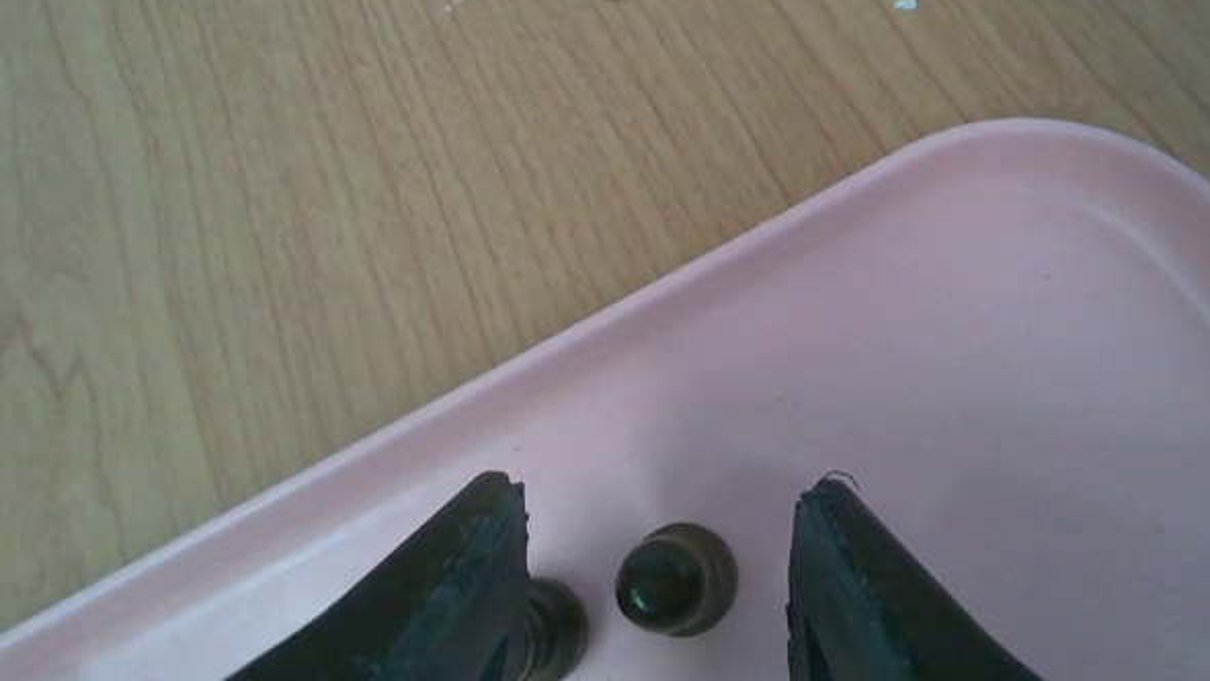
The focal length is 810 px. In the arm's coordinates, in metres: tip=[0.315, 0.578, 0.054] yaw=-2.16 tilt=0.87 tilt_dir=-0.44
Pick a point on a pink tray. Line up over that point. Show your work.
Pink tray: at (1022, 329)
Spot straight below the gripper: (675, 525)
Gap right in the picture ≈ 0.051 m
Gap up in the picture ≈ 0.030 m
Picture right, in the arm's axes = (cos(yaw), sin(yaw)) = (cos(-2.16), sin(-2.16)) = (-0.556, -0.831)
Picture up, in the arm's axes = (-sin(yaw), cos(yaw)) = (0.831, -0.556)
Move = gap right · picture right + gap up · picture up = 0.051 · (-0.556, -0.831) + 0.030 · (0.831, -0.556) = (-0.003, -0.059) m
Goal = tip + move = (0.315, 0.578) + (-0.003, -0.059) = (0.312, 0.519) m
Length of the move = √((-0.003)² + (-0.059)²) = 0.059 m
Lined up before moving (within 0.02 m)? 0.059 ≥ 0.02, so no
